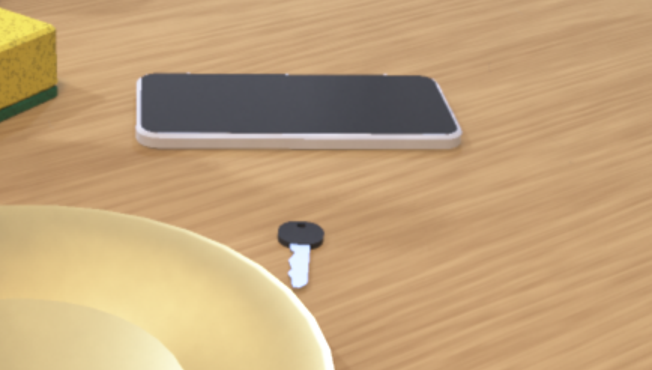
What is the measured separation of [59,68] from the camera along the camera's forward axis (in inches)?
25.90

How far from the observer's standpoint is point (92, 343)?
438 mm

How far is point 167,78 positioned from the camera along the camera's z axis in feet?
2.080

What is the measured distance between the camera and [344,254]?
0.511 meters

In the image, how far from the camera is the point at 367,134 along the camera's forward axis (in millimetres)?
593

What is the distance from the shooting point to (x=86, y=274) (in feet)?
1.534

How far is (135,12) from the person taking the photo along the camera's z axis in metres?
0.737

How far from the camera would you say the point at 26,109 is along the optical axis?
1.993 ft
